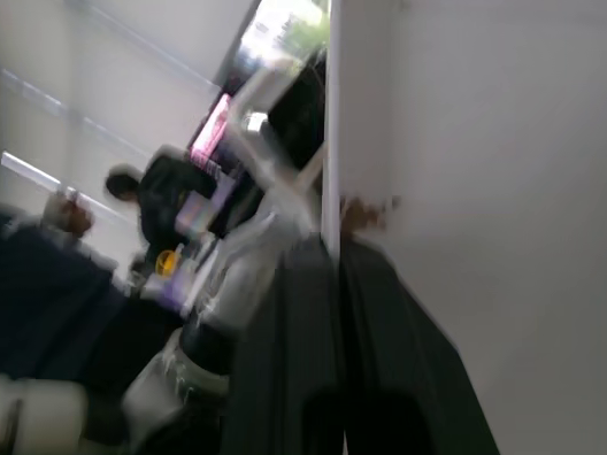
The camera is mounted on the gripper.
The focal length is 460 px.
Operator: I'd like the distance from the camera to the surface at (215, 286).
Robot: 32.4 cm
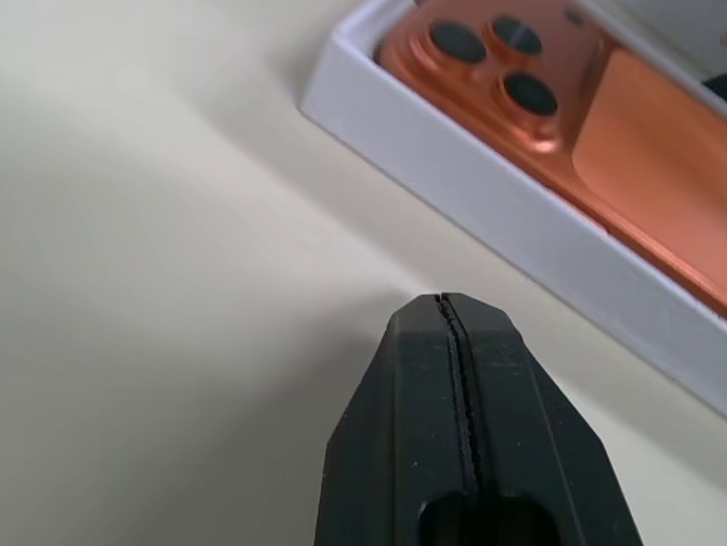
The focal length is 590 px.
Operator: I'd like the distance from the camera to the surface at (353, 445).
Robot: 6.4 cm
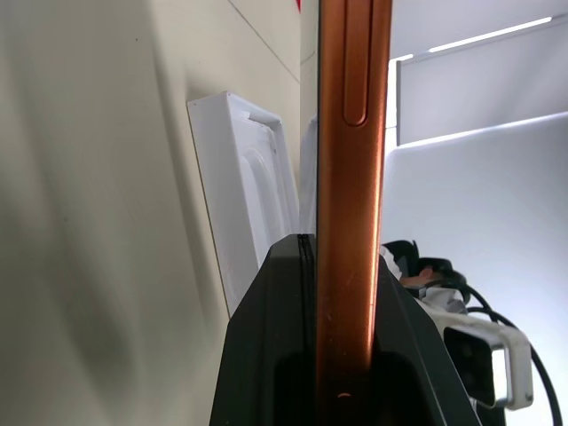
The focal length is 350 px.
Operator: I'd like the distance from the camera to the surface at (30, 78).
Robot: 9.4 cm
